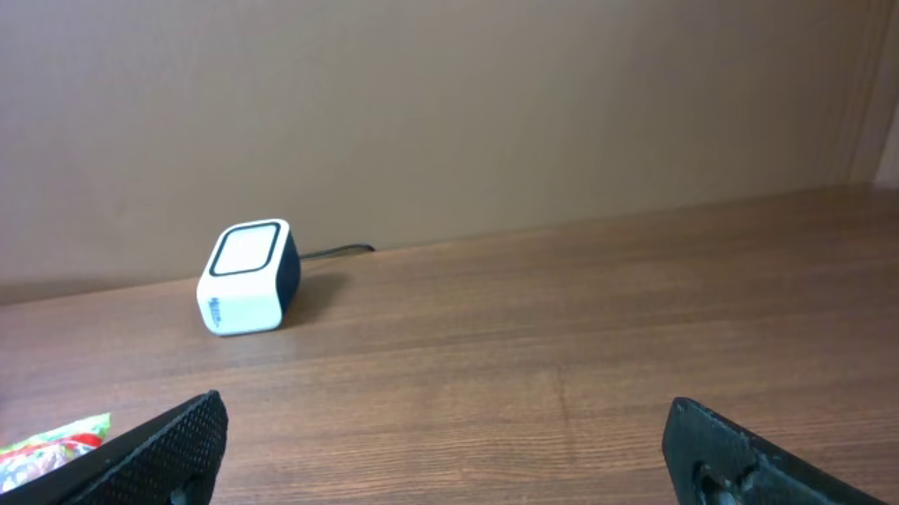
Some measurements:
Tell me the sideways distance I'd have to cover to line up with the candy bag near (x=38, y=455). I need it in millimetres. Positive means left.
Answer:
+295
In this picture, how far from the camera is the candy bag near (x=38, y=455) (millimetres)?
Answer:
326
Where is the candy bag near (x=38, y=455) vertically relative to where my hand is pointing, in the wrist camera image (millimetres)? Positive means up.
Answer:
-199
